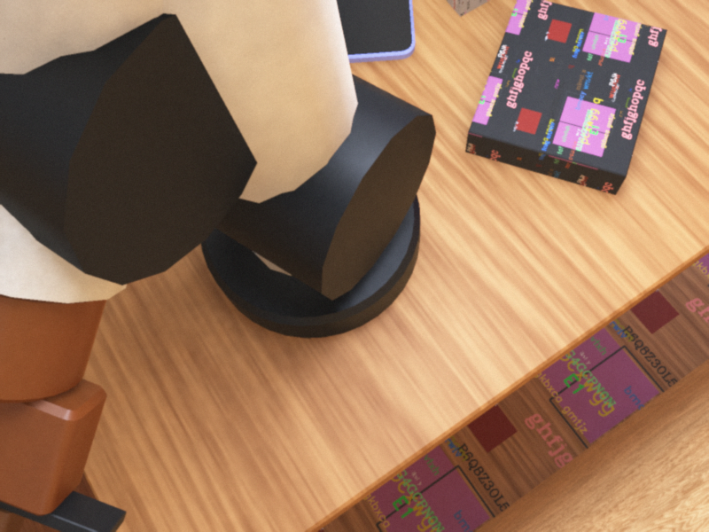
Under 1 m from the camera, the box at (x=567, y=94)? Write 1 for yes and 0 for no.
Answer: 1
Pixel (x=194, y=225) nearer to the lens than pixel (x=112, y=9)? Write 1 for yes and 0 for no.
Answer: 0
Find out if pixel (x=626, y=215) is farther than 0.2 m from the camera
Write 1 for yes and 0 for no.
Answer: 1
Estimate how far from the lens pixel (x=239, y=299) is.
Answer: 0.425 m from the camera.
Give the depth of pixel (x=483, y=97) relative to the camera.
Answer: Roughly 0.472 m from the viewpoint.
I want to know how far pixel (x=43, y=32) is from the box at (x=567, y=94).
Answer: Approximately 0.362 m.
